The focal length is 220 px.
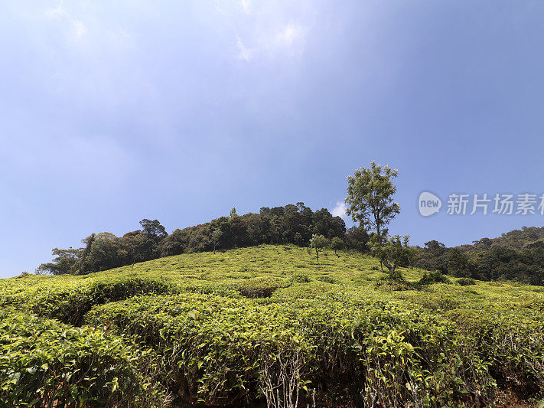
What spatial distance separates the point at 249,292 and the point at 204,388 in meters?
6.64

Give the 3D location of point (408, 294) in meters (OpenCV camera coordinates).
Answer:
(6.46, 4.30, 9.90)

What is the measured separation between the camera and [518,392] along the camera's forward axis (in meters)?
3.88

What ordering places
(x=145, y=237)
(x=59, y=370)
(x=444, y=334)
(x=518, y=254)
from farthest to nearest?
(x=145, y=237) → (x=518, y=254) → (x=444, y=334) → (x=59, y=370)

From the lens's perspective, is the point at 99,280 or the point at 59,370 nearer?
the point at 59,370

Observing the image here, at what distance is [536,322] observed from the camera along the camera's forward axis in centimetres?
444

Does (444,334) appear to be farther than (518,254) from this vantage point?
No

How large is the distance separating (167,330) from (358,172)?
2209cm

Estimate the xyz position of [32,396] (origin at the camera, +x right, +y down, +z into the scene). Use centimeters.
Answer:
(-240, 195, 231)

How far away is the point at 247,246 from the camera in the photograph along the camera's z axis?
5292cm

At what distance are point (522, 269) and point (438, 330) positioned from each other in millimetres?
53515

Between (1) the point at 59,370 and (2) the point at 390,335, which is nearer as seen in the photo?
(1) the point at 59,370

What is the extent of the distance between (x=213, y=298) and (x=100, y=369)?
3.79 metres

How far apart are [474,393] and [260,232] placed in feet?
181

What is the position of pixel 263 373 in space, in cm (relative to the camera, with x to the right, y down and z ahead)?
(-12, 269, 344)

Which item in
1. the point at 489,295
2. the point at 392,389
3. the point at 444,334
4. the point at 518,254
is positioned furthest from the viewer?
the point at 518,254

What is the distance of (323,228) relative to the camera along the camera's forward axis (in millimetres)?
59509

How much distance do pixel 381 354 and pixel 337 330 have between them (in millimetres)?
863

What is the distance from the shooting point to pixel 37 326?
3.43 m

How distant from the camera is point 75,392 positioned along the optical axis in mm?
2350

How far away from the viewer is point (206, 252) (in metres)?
49.4

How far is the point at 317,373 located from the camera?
390 cm

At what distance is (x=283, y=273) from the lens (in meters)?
22.4
